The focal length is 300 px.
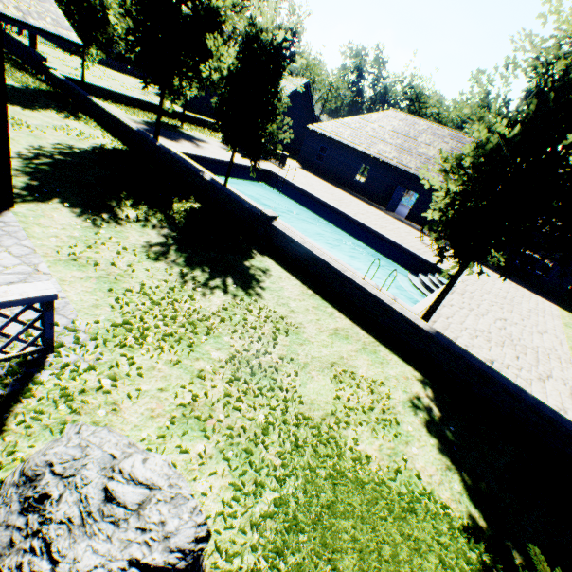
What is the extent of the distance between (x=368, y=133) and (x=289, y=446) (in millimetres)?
30647

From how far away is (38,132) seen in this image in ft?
36.6

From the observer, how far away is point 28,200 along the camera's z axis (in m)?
7.06

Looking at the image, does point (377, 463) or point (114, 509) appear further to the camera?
point (377, 463)

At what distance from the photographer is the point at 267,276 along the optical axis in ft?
27.0

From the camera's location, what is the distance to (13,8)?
13.9ft

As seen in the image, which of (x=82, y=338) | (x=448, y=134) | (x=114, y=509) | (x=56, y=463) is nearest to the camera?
(x=114, y=509)

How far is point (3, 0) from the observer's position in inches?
166

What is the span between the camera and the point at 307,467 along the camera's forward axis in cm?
398

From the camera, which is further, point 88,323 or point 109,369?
point 88,323

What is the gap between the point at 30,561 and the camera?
2151 millimetres

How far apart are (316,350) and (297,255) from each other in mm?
3723

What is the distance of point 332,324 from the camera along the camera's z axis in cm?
735

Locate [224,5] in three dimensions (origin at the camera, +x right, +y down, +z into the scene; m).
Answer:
(-2.40, -11.00, 12.00)

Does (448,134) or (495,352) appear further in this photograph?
(448,134)

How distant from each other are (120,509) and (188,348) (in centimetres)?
267

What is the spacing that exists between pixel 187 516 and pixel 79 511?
854 mm

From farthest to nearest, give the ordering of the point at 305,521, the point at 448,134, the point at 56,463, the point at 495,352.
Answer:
the point at 448,134 → the point at 495,352 → the point at 305,521 → the point at 56,463

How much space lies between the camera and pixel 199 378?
4.60 metres

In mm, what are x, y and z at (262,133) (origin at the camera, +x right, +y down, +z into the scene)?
(-869, -5707, 11376)

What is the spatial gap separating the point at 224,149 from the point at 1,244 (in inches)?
776

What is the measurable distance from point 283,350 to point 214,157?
16.2 meters

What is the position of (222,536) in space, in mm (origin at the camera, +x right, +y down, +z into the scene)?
(-655, 2561, 3068)
